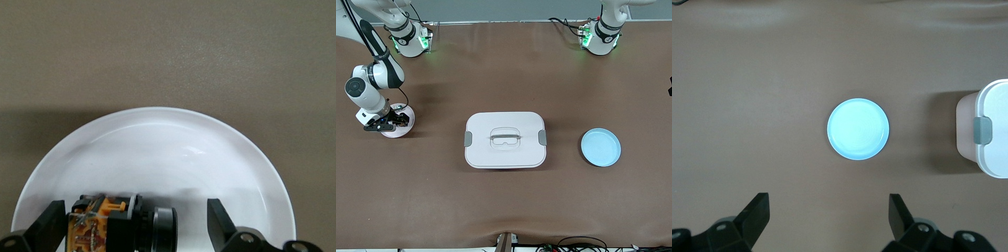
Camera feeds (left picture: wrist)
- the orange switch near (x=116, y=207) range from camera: 14.9 cm
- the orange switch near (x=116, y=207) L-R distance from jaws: 1.2 cm to the left
